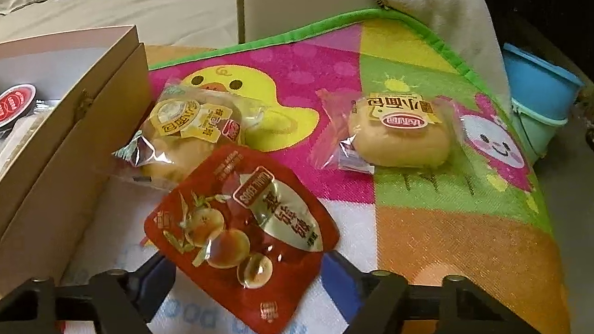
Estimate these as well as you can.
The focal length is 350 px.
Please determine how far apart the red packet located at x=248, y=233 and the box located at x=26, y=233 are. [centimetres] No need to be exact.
Roughly 10 centimetres.

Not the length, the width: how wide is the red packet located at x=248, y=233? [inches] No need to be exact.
Around 3 inches across.

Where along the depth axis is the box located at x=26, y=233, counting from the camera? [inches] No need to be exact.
It's about 5 inches away.

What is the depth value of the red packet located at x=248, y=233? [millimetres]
157 millimetres, roughly.

